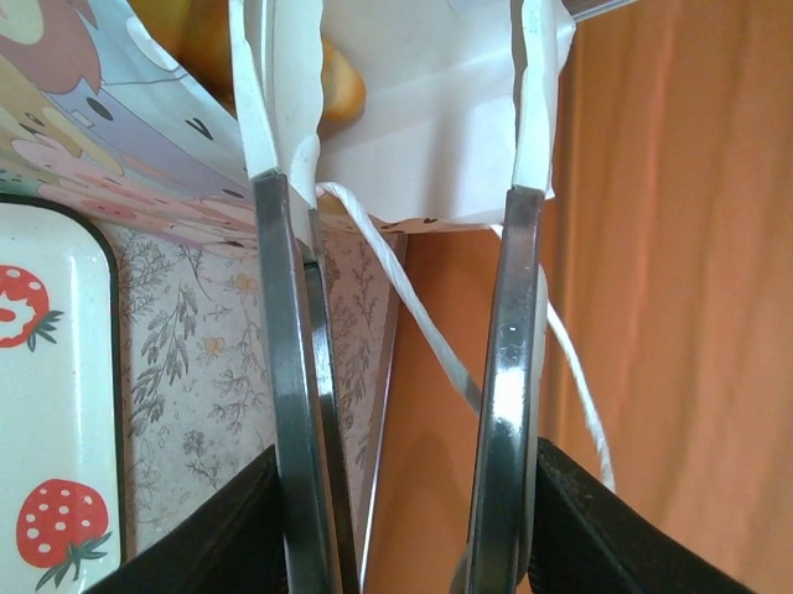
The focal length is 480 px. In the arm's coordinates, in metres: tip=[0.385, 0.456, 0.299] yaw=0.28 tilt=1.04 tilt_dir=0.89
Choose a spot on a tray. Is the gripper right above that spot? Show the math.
Tray: pixel (62, 516)
Spot straight below the gripper: left of the image
Offset right in the image ~ 0.036 m
Offset up in the image ~ -0.085 m
Image right, in the arm's axes = (cos(yaw), sin(yaw)) = (cos(0.28), sin(0.28)) = (0.961, 0.276)
Image up, in the arm's axes = (-sin(yaw), cos(yaw)) = (-0.276, 0.961)
Move = offset right * image right + offset up * image up = 0.036 * (0.961, 0.276) + (-0.085) * (-0.276, 0.961) = (0.058, -0.072) m
Goal = tip + move = (0.385, 0.456) + (0.058, -0.072) = (0.443, 0.384) m
Length of the move = sqrt(0.058**2 + (-0.072)**2) = 0.092 m
Lined up (within 0.02 m)? 0.092 >= 0.02, so no
